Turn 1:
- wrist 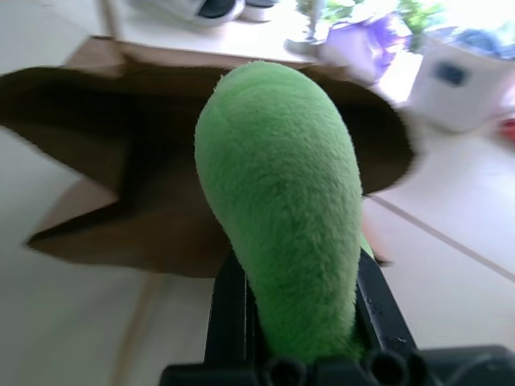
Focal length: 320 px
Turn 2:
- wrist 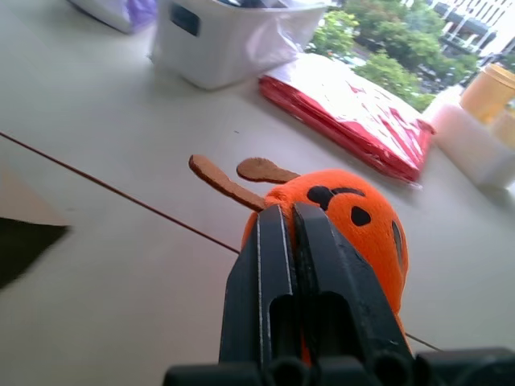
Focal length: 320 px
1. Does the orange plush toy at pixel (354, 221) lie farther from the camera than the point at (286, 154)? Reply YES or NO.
NO.
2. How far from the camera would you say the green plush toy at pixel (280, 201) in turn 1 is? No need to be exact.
0.06 m or so.
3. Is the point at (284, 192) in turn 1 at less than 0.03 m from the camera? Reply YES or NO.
NO.
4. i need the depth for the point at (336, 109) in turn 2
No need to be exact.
It's roughly 0.37 m from the lens.
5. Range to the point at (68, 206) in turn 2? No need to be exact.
Depth: 0.19 m.
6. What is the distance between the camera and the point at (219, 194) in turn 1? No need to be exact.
0.06 m or so.
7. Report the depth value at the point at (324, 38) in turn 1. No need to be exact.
The camera is 0.45 m from the point at (324, 38) in turn 1.
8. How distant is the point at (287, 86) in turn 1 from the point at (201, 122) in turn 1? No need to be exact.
Close to 0.02 m.
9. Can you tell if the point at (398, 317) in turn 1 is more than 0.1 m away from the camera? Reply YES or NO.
NO.
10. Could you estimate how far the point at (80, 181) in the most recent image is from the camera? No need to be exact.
I'd estimate 0.20 m.
